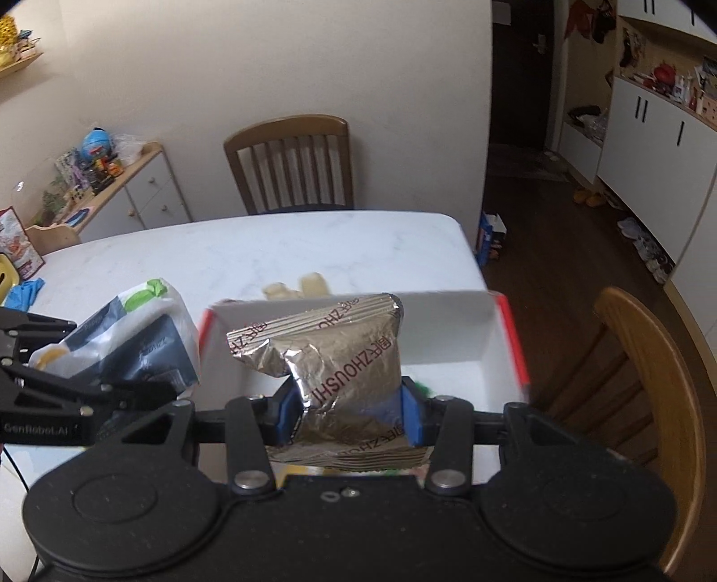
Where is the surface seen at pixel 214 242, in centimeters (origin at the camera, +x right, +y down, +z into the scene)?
(-25.1, -11.6, 57.2)

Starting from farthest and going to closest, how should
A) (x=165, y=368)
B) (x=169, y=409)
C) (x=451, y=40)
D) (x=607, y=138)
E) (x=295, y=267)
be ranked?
(x=607, y=138), (x=451, y=40), (x=295, y=267), (x=165, y=368), (x=169, y=409)

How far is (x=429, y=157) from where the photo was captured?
1.148 metres

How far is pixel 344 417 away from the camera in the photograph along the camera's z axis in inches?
4.58

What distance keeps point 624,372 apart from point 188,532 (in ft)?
4.931

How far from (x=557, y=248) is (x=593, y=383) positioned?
1.420 m

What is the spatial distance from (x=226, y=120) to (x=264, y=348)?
1.233m

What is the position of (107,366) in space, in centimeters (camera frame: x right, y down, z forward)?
(-13.0, 3.3, 14.2)

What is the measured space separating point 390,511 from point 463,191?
4.498 feet

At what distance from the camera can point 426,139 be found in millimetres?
1096

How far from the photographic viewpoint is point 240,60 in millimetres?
871

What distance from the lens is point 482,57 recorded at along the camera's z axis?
0.835m

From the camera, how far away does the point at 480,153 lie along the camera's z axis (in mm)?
1117

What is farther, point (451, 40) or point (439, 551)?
point (451, 40)

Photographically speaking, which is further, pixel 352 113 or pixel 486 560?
pixel 352 113

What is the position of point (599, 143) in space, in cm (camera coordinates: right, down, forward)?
(175.7, -114.8, 165.9)

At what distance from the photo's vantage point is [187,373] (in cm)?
16.9

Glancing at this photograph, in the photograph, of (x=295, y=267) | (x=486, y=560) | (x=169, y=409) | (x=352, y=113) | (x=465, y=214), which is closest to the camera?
(x=486, y=560)

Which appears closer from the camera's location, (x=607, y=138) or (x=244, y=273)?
(x=244, y=273)

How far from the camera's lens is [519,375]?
0.226 meters

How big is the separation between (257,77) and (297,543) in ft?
4.107

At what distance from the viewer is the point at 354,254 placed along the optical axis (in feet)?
1.648

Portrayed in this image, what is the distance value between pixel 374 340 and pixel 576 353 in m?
0.527
